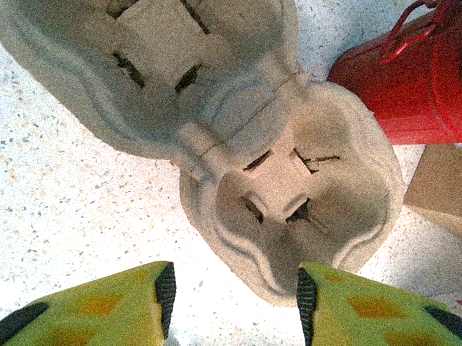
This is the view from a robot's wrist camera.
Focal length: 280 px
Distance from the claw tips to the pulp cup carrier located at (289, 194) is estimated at ten centimetres.
